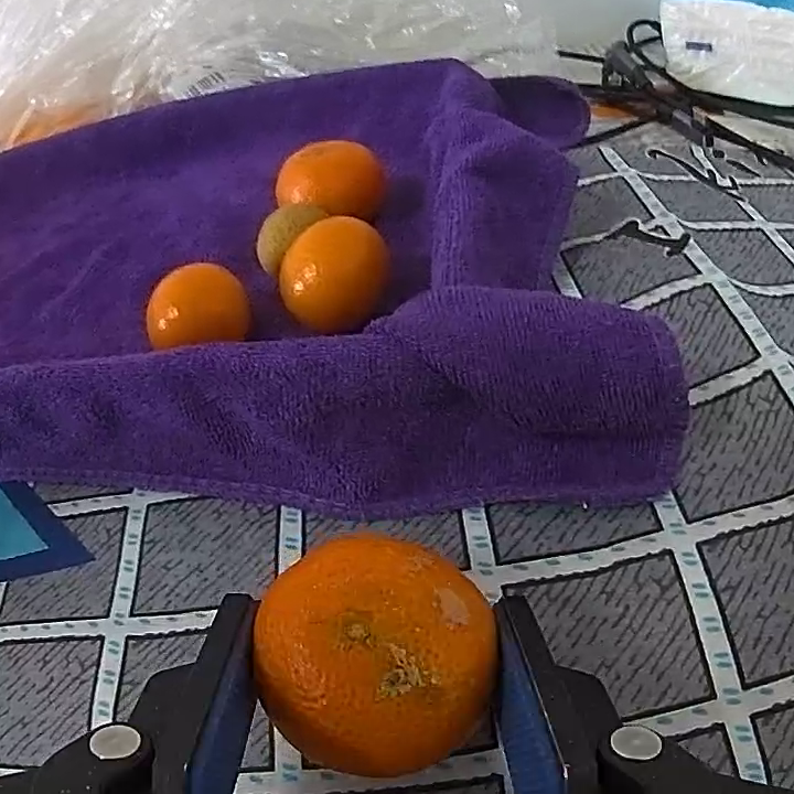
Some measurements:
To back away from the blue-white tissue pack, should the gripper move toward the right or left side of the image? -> left
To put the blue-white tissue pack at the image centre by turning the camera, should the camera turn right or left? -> right
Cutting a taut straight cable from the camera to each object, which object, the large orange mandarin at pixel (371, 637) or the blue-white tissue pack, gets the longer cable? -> the blue-white tissue pack
